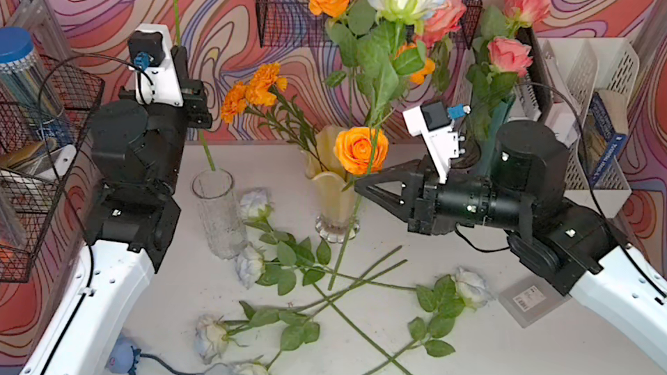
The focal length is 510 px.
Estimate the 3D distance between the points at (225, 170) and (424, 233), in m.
0.463
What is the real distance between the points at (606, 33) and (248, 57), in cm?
74.6
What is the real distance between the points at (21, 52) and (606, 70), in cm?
109.8
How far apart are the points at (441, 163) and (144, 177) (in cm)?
31.9
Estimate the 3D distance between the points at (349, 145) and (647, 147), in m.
0.757
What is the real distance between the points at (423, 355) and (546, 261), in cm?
46.0
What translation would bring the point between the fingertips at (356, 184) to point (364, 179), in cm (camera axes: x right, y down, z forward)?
0.9, -0.7, -1.2
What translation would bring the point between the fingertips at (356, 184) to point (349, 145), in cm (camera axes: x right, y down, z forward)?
-0.8, -5.3, 4.0
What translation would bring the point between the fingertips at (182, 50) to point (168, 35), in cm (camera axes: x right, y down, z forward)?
1.2, 1.2, -10.2
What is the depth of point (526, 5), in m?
0.836
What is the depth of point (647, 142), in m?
1.066
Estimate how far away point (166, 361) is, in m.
0.894
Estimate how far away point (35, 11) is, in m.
0.950
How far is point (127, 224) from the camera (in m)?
0.526
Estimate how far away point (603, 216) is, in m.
0.517
